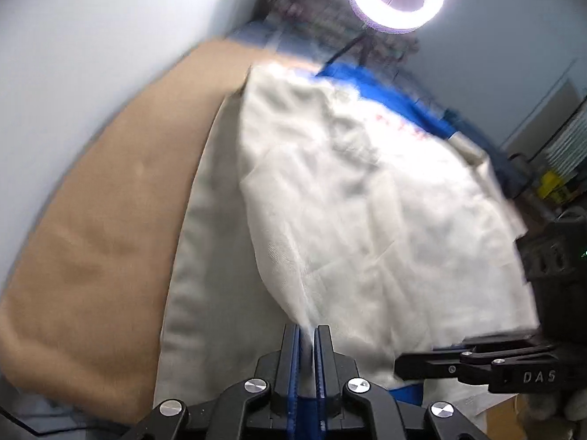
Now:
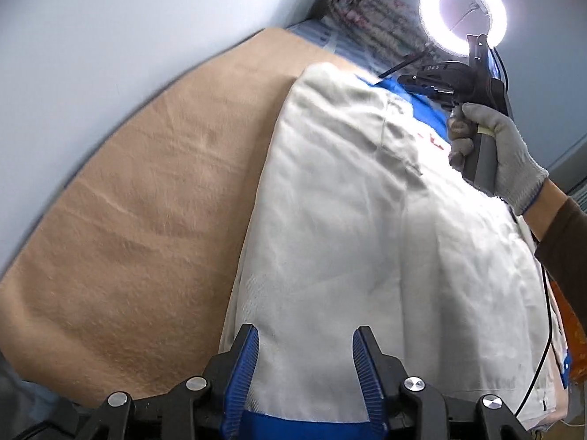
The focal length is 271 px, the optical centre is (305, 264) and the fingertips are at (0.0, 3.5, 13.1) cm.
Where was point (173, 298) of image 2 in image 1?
[125, 307]
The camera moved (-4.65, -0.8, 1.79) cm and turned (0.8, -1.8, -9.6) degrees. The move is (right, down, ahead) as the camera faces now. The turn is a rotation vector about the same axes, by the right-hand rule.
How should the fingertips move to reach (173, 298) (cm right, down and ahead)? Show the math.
Match in image 1: (125, 307)
Lens distortion: too large to triangulate
Depth by eye ≈ 13.6 cm
Right of the camera ≈ -7.3 cm
Down from the camera ≈ 1.9 cm
From the fingertips = (right, down, depth) - fingertips = (-7.3, 1.9, 13.6) - (0.0, 3.5, 13.1) = (-7.3, -1.6, 0.5) cm
Is that point where the fingertips would close? no
